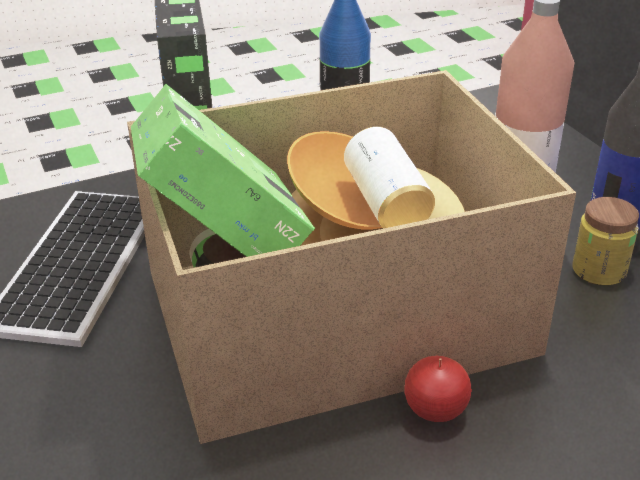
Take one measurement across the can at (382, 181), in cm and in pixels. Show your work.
Actual size ≈ 6.4 cm
Edges: (362, 193), (413, 164)
Size in pixels = √((413 − 362)² + (193 − 164)²) = 59 px
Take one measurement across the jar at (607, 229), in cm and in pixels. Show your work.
Actual size ≈ 10.9 cm
Edges: (597, 284), (614, 198)
Size in pixels = √((614 − 597)² + (284 − 198)²) = 88 px
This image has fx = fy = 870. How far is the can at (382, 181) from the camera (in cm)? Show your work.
Depth = focal length × actual size / size in pixels = 870 × 6.4 / 59 = 94.4 cm
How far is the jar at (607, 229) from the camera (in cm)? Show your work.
Depth = focal length × actual size / size in pixels = 870 × 10.9 / 88 = 107.8 cm
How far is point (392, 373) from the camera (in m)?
0.93
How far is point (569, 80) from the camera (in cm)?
107.3
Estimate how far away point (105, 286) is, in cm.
107.8
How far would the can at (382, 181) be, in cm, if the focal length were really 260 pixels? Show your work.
Depth = focal length × actual size / size in pixels = 260 × 6.4 / 59 = 28.2 cm
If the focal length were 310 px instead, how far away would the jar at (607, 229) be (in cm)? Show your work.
Depth = focal length × actual size / size in pixels = 310 × 10.9 / 88 = 38.4 cm
